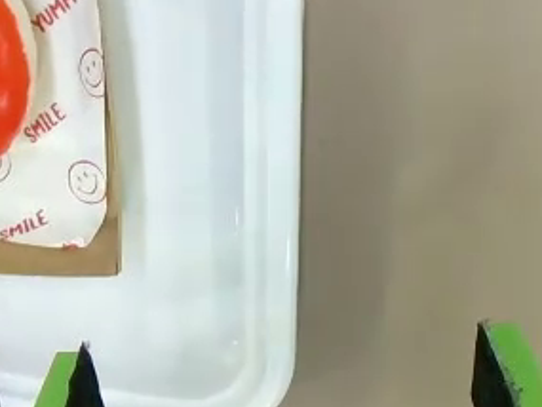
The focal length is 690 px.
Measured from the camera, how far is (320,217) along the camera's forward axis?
10.19 inches

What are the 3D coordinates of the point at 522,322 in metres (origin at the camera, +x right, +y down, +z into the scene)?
(0.102, 0.050, 0.266)

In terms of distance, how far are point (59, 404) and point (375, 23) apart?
6.59 inches

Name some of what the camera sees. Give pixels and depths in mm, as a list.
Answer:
- printed paper liner (61, 86): 243 mm

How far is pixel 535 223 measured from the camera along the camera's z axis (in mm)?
251

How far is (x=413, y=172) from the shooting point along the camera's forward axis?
9.79 inches

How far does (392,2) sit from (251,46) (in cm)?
5.3

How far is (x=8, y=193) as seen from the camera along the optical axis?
260 mm

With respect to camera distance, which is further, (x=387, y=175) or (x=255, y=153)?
(x=387, y=175)

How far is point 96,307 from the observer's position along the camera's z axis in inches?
10.74

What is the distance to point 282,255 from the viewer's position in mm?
240

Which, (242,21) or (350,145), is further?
(350,145)

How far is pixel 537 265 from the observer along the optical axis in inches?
10.10

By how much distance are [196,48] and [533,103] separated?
12.2cm

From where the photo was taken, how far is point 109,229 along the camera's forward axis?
25.5 centimetres

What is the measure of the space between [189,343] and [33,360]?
7.1cm

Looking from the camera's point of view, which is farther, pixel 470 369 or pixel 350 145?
pixel 470 369

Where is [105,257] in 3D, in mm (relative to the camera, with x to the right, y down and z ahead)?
(-60, 20, 246)
